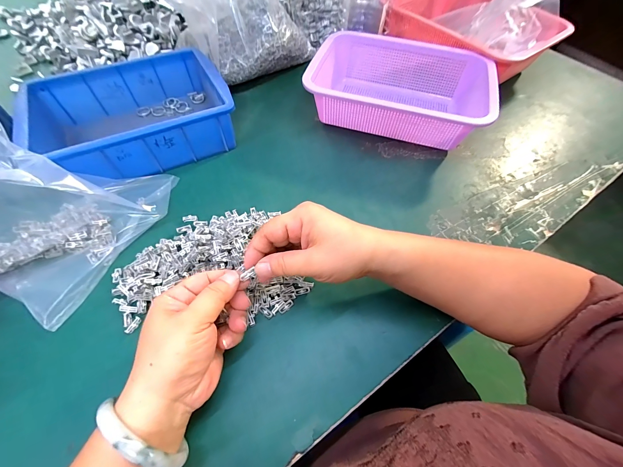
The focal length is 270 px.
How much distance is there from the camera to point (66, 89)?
38.5cm

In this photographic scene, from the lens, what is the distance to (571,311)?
225mm

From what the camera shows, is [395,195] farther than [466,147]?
No

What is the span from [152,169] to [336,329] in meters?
0.315

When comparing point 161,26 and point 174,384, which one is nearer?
point 174,384

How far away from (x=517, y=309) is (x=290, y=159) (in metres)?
0.316

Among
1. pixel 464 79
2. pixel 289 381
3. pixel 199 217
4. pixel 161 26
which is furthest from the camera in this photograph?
pixel 161 26

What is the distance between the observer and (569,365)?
21.2 centimetres

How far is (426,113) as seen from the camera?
35.9cm

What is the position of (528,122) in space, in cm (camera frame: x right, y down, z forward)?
(36.2, -18.4, 45.2)

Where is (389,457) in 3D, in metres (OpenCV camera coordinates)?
(0.060, 0.172, 0.209)

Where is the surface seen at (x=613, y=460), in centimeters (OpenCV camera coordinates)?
(16.0, 12.0, 14.4)

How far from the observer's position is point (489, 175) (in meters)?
0.394

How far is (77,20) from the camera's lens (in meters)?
0.497

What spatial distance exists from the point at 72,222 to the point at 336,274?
32.1 centimetres

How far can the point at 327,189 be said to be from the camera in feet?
1.216

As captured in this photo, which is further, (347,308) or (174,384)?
(347,308)

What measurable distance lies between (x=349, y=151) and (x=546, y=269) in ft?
0.891

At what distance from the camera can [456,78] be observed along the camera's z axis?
45.1 cm

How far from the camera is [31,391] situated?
9.43 inches

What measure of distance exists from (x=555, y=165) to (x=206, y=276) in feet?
1.647

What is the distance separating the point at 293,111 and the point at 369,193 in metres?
0.204

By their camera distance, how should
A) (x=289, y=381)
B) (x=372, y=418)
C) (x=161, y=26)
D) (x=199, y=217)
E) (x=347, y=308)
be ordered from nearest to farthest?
(x=289, y=381)
(x=347, y=308)
(x=199, y=217)
(x=372, y=418)
(x=161, y=26)
